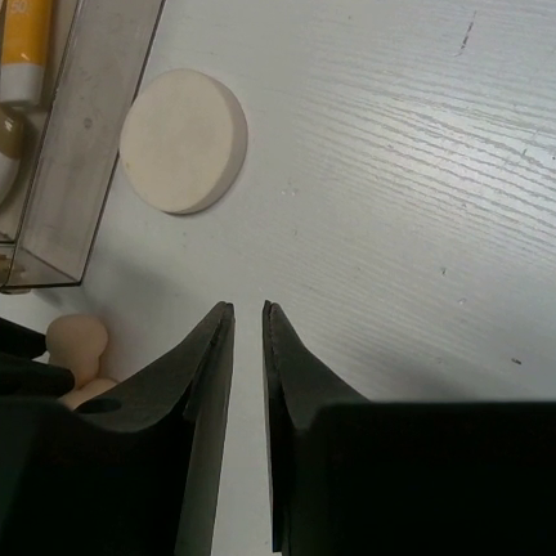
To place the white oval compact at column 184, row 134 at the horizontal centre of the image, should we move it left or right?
right
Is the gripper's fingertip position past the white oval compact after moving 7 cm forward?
No
